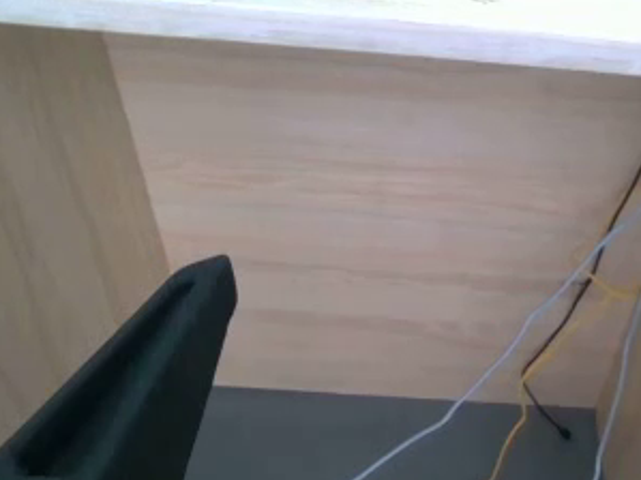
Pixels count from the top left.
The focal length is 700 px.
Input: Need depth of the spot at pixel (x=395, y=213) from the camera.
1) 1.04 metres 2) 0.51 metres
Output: 1
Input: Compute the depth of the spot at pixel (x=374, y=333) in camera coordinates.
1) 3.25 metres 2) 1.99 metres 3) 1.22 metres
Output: 3
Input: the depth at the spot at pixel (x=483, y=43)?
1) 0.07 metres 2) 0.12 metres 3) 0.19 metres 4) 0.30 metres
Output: 4
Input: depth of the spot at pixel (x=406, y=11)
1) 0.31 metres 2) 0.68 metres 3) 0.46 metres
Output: 1
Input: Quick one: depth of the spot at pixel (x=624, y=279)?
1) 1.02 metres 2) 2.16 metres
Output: 1
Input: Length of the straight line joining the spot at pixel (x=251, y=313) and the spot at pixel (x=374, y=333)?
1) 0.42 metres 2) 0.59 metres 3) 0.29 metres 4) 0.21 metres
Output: 4
